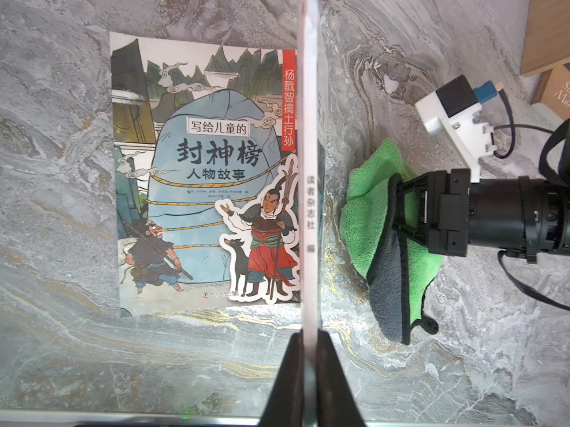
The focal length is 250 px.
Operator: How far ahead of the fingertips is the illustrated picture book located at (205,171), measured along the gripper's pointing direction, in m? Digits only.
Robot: 0.172
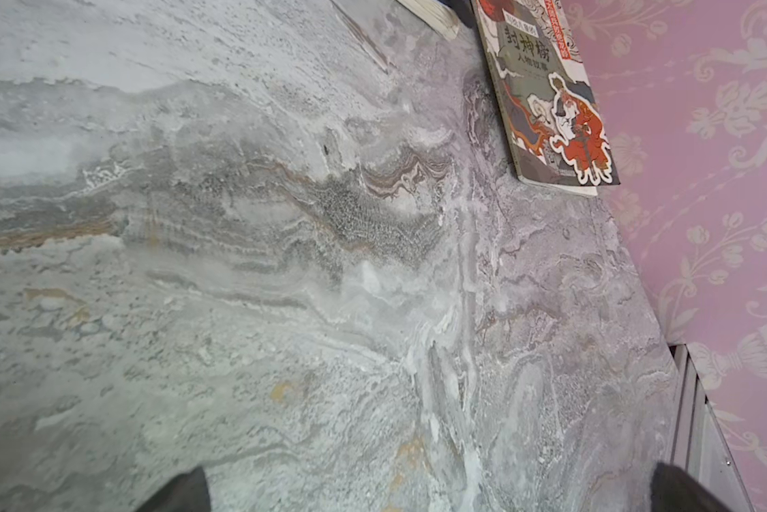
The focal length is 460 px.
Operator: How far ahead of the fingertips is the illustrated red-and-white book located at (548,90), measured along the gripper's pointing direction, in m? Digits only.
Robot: 0.403
